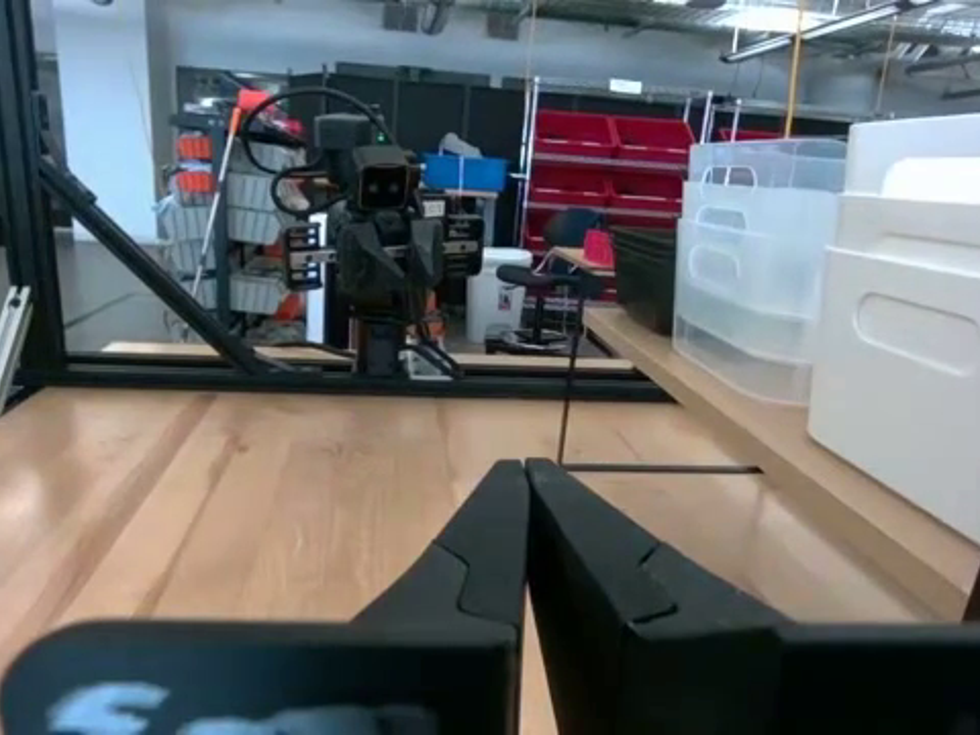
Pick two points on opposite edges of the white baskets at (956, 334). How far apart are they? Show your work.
True span ≈ 13.0 cm
Endpoints: (956, 117), (956, 529)
Span in the image = 529 − 117 = 412 px
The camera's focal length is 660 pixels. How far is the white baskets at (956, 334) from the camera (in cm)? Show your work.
Depth = focal length × true span ÷ span in the image = 660 × 13.0 ÷ 412 = 20.8 cm
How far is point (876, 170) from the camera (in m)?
0.240
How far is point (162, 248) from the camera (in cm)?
267.3
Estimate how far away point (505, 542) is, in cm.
7.4
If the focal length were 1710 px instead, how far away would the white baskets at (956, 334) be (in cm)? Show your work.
Depth = focal length × true span ÷ span in the image = 1710 × 13.0 ÷ 412 = 54.0 cm
